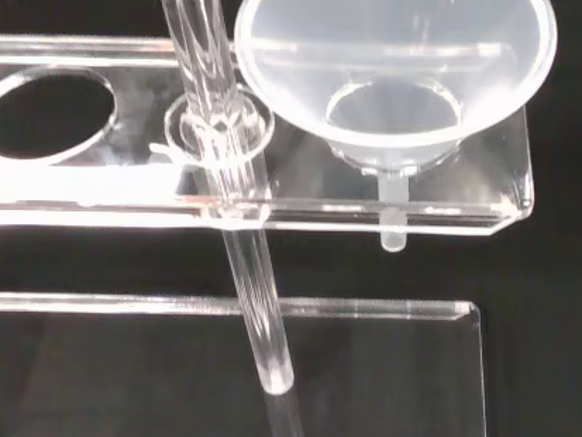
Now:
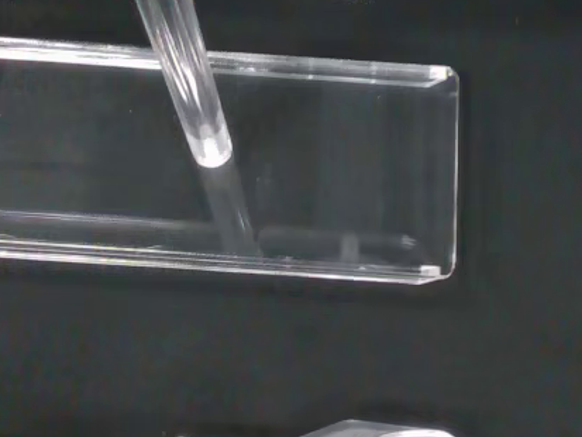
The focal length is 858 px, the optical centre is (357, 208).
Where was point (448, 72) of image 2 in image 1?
[471, 306]
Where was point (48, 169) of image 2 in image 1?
[137, 402]
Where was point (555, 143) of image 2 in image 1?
[567, 364]
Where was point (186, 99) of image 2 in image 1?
[260, 336]
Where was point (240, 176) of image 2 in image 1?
[298, 403]
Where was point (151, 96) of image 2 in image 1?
[222, 336]
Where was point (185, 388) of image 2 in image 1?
out of view
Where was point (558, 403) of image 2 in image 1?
out of view
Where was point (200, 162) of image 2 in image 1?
[267, 390]
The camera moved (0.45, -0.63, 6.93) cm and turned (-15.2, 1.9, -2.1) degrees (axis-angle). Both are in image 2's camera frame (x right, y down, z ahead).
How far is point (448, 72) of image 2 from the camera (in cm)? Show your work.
In image 1: (471, 306)
Lens distortion: small
Corrected for the turn = (471, 306) rotated by (15.2, -1.9, 2.1) degrees = (443, 81)
Disparity in y = 81 - 72 = 9 px, too small to triangulate
Depth by eye ≈ 37.2 cm
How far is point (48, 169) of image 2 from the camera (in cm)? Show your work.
In image 1: (137, 402)
Lens distortion: small
Corrected for the turn = (137, 402) rotated by (15.2, -1.9, 2.1) degrees = (109, 163)
Disparity in x = 109 - 48 = 61 px
Pixels from centre = 109 - 357 = -248 px
Depth = (focal length × move right - pixels from centre × move ahead) / disparity = (858 × 0.45 - (-248) × 6.93) / 61 = (386.1 - (-1718.64)) / 61 = 2104.74 / 61 = 34.5 cm
